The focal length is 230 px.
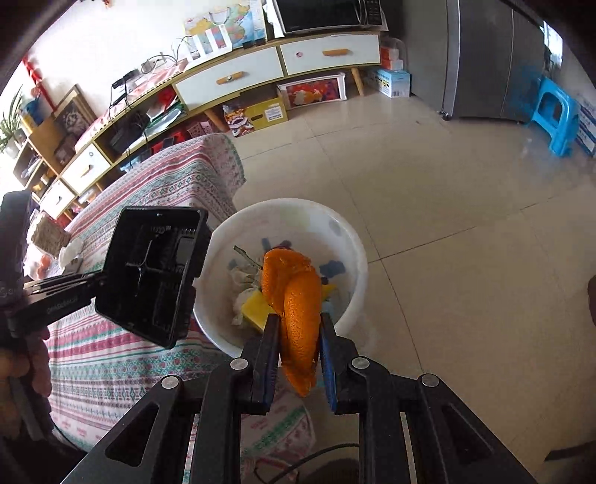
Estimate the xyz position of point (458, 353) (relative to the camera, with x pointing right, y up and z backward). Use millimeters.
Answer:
(357, -206, -396)

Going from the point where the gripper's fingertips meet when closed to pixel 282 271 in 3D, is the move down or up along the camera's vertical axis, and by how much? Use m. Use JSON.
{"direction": "up", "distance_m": 0.032}

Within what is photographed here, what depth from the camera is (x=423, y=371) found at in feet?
1.312

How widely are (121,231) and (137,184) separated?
27.2 cm

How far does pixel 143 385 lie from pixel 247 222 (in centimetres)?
23.3

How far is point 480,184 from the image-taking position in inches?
22.81

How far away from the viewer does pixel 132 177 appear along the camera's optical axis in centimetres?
39.5

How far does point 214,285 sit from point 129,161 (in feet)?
3.995

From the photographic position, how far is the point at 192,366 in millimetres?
192

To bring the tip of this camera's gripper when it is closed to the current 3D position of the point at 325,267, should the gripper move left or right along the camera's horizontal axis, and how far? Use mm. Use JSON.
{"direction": "right", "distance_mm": 38}

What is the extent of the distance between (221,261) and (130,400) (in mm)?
212

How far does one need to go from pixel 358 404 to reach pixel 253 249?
28.0 cm

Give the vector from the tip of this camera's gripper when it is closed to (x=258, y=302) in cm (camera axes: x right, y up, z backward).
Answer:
(-3.8, 0.0, -7.3)

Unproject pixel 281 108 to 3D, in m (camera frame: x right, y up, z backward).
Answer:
(-0.085, 0.704, -0.878)

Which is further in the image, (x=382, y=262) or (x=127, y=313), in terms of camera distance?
(x=382, y=262)

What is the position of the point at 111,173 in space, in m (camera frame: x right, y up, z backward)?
(-1.263, 0.598, -1.072)

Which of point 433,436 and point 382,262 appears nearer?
point 433,436

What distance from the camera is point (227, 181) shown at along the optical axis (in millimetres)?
505

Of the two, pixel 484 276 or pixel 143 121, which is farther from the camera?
pixel 143 121

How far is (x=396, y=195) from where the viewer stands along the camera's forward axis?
0.619 metres

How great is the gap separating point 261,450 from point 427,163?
34.63 inches

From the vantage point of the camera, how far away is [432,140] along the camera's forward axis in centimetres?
71.7

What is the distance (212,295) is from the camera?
0.258m

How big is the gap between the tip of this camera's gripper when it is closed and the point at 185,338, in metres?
0.145

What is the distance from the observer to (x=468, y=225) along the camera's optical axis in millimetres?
526

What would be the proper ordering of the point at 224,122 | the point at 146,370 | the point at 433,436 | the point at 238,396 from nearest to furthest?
the point at 433,436 → the point at 238,396 → the point at 146,370 → the point at 224,122

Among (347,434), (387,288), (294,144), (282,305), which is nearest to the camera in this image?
(282,305)
